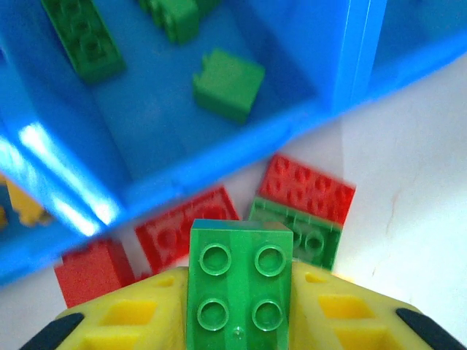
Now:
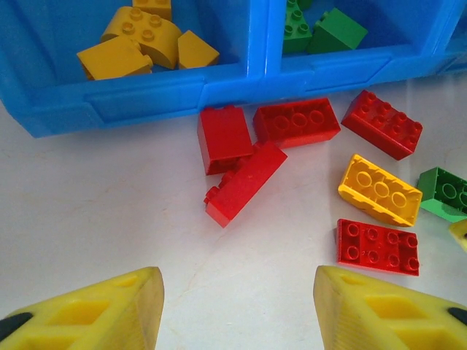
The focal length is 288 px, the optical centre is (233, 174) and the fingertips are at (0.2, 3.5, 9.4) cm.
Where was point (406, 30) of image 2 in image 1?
[310, 74]
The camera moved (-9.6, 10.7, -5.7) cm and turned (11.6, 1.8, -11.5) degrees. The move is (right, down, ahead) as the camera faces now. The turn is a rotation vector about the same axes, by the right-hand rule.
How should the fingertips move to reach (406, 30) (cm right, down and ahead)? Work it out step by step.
Match in image 1: (310, 74)
Lens distortion: small
With the camera's turn undone = (310, 74) rotated by (-11.6, -1.8, 11.5) degrees = (309, 151)
Shift in y = 151 - 30 = 121 px
Pixels from centre = 151 - 174 = -23 px
Depth = (focal length * move down - pixels from centre * move ahead) / shift = (288 * 10.7 - (-23) * (-5.7)) / 121 = (3081.6 - 131.1) / 121 = 2950.5 / 121 = 24.4 cm
Right of the camera ~ 14.9 cm
Down from the camera ~ -12.4 cm
From the fingertips = (right, down, depth) - fingertips = (14.9, -12.4, 24.4) - (0.2, 3.5, 9.4) = (14.7, -15.9, 15.0) cm
Would the fingertips close on that exact spot? no
